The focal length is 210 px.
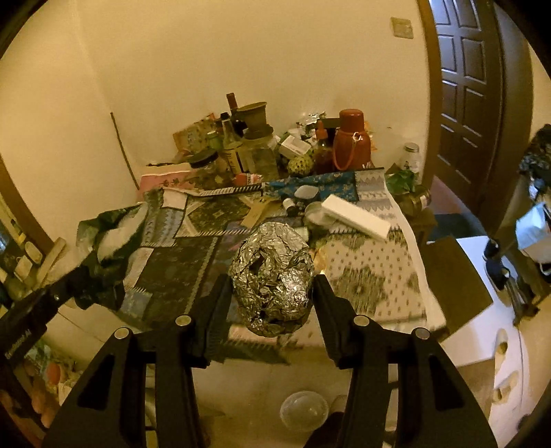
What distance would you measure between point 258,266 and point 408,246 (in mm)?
375

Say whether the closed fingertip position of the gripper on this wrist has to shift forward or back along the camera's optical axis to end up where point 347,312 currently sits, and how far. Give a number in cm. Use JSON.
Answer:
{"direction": "back", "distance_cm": 4.7}

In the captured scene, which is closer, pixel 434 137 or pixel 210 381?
pixel 434 137

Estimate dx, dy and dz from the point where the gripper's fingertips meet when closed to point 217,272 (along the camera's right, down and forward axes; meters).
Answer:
(-0.111, 0.055, 0.301)

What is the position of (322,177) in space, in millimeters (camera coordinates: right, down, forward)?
(138, -134, 535)

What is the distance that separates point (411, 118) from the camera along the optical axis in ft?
2.085

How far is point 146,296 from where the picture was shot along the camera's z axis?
420mm

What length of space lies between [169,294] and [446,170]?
2.098 meters

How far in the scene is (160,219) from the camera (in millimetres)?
588

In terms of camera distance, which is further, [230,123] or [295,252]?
[230,123]

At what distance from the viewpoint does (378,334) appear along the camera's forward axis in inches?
2.51

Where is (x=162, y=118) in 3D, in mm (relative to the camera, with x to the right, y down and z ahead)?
(-487, -501, 779)

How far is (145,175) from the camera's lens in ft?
2.202

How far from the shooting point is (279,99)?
0.697m

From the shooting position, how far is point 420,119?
623mm

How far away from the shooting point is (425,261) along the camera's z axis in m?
0.575

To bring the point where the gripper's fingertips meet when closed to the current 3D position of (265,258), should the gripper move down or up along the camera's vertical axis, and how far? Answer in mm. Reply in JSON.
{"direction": "up", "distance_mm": 21}

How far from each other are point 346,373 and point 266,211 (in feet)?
2.638

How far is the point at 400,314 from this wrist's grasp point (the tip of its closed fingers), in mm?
273

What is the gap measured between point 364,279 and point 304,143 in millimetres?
518

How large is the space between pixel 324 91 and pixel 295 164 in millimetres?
361

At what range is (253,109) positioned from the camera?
0.496 m

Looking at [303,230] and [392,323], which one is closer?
[392,323]

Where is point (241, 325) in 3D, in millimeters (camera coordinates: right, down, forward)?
(-48, 166, 334)

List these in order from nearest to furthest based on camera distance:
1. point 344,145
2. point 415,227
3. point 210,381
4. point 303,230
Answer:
point 303,230
point 344,145
point 415,227
point 210,381

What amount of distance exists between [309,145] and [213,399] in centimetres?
118.0

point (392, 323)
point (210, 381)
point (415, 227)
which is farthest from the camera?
point (210, 381)
